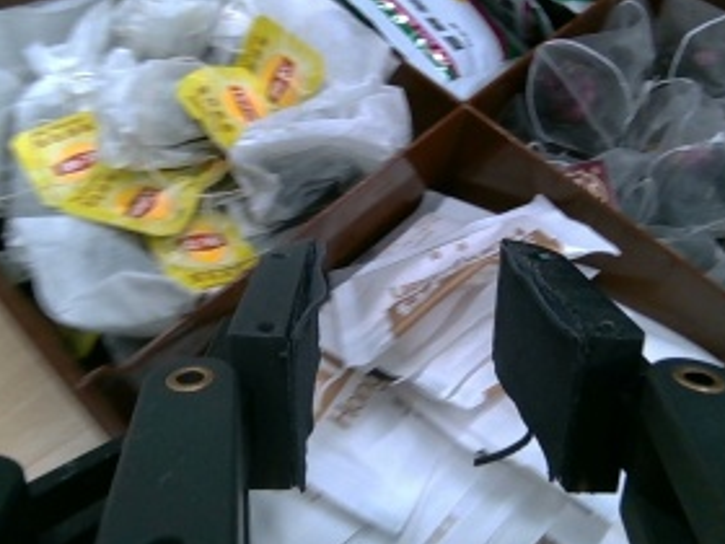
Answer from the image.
Can you tell how far the white paper sachets near (x=420, y=322) is from the camera? Report lengths in m. Leave out the unit.
Answer: 0.145
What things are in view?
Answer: Tea bags with yellow tags, white packets, mesh bags, a brown divided box, black gripper fingers.
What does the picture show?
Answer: A gripper with two black fingers is held over a brown divided box filled with tea bags, white paper packets and other small bags.
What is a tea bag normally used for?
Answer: It is steeped in hot water to make tea.
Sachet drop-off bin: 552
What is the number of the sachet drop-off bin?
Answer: The sachet drop-off bin is number 552.
